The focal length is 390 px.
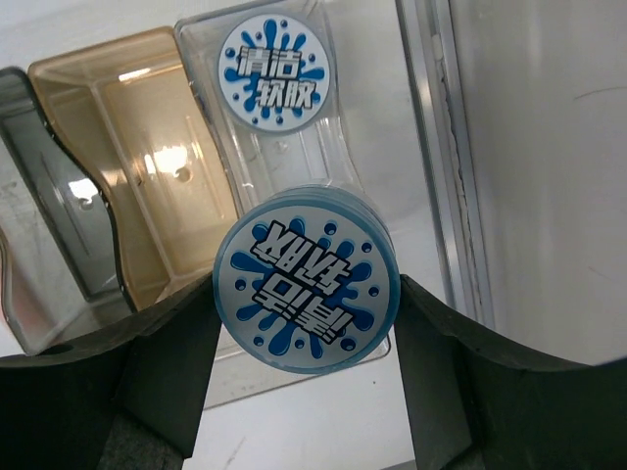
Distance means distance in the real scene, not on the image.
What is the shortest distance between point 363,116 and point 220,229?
13.8cm

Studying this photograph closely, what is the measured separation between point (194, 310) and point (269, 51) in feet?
0.47

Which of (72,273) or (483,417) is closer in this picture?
(483,417)

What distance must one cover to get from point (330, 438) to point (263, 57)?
33.9cm

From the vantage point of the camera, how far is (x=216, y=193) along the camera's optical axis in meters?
0.29

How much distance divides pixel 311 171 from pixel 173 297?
192 mm

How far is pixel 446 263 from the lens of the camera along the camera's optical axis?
1.077ft

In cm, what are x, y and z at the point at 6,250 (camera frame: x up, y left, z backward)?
(-1.2, 20.3, -24.4)

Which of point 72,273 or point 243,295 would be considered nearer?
point 243,295

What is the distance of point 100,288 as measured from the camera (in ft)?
0.98

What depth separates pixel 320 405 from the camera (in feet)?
1.17

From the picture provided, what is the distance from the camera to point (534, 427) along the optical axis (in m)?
0.05

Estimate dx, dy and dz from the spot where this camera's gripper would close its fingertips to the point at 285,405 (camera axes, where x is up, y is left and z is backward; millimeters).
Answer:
(-140, 28, -202)

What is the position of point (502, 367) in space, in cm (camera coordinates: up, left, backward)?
(-2.1, -2.8, -5.9)

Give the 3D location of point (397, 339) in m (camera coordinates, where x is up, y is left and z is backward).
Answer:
(-0.038, -0.026, -0.135)

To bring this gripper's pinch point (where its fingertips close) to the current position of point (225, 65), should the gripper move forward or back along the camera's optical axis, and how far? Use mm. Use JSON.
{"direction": "forward", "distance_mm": 46}

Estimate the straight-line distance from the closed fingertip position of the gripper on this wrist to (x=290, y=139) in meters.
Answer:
0.16

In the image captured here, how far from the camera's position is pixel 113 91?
260 mm

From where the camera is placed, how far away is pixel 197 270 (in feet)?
0.99

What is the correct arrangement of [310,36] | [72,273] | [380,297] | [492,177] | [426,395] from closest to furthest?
1. [426,395]
2. [380,297]
3. [310,36]
4. [72,273]
5. [492,177]

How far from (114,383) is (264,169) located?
229 millimetres

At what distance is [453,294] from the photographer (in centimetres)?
33.7

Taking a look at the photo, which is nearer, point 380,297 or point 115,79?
point 380,297

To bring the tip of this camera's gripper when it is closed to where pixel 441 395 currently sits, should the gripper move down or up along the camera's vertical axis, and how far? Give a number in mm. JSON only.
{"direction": "down", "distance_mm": 17}

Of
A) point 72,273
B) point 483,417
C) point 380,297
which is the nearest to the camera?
point 483,417

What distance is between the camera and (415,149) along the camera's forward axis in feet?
0.97

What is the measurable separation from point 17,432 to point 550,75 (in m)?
0.26
